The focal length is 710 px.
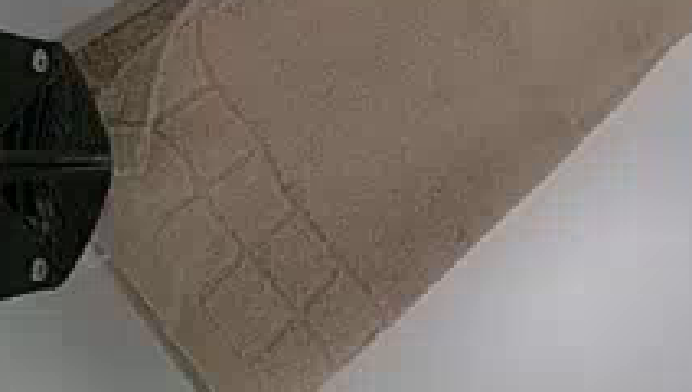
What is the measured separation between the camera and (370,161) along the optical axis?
0.988 feet

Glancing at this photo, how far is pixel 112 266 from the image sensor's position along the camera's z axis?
0.25 m

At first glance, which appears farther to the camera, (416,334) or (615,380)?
(615,380)

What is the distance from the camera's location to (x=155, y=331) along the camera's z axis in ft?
0.86

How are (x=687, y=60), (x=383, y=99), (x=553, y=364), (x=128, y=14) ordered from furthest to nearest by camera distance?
(x=687, y=60), (x=553, y=364), (x=383, y=99), (x=128, y=14)

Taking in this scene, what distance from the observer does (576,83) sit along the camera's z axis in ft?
1.19

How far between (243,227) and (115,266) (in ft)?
0.16

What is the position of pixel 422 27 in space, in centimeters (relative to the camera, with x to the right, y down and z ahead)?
(3.5, -7.6, 31.6)

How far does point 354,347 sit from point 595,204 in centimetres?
16.5

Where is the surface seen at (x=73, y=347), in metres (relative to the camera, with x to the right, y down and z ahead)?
(-0.096, 0.054, 0.253)

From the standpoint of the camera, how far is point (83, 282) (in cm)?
25.6

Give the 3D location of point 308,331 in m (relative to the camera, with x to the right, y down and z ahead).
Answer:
(-0.015, 0.054, 0.285)

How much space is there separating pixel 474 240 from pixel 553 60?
0.10 m

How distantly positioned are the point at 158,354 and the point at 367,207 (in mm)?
101

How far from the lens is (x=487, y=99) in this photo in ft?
1.09

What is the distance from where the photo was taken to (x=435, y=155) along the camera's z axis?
12.53 inches

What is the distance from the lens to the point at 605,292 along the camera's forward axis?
15.01 inches

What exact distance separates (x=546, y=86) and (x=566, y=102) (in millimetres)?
15

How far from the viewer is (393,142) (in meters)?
0.31

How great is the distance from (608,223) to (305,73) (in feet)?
0.65

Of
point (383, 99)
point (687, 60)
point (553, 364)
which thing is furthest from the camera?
point (687, 60)

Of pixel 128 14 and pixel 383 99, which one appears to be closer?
pixel 128 14
